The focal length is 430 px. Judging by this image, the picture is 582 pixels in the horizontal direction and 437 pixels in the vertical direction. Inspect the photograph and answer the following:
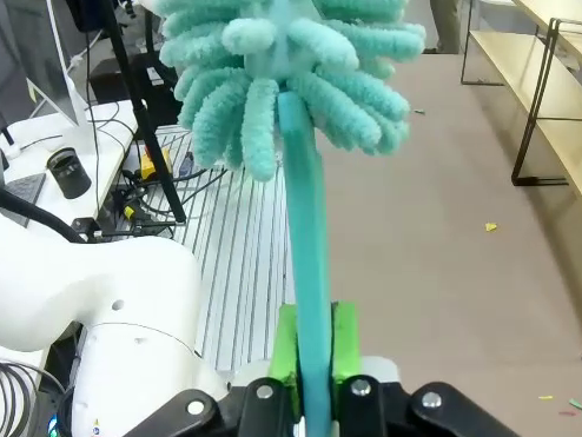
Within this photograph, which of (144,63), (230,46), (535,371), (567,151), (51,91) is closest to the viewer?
(230,46)

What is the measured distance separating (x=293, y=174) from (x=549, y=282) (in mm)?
692

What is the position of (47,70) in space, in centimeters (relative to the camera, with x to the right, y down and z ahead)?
(-63.6, -38.2, 94.2)

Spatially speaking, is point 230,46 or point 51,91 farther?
point 51,91

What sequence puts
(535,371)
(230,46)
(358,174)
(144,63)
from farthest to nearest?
(144,63), (358,174), (535,371), (230,46)

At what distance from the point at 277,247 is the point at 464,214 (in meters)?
0.403

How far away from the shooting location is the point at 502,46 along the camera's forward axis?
891 millimetres

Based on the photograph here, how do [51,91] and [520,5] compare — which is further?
[51,91]

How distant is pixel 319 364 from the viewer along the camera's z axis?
4.46 inches

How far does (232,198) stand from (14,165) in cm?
69.8

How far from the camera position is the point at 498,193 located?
2.558 feet

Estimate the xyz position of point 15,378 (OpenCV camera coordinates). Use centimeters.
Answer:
(-50.8, 29.5, 63.4)

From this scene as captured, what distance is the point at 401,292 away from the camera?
0.660 metres

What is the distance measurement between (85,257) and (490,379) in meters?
0.542

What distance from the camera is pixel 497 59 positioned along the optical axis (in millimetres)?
846

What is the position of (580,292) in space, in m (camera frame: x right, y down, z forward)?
(0.491, 0.129, 0.604)

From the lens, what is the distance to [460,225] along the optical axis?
73.7 centimetres

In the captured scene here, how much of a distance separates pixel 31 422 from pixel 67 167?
58.8cm

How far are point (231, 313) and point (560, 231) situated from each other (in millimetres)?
660

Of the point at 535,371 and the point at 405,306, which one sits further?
the point at 405,306

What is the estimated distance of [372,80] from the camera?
101 millimetres

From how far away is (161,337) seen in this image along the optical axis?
36.9 centimetres

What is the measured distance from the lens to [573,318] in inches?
22.63
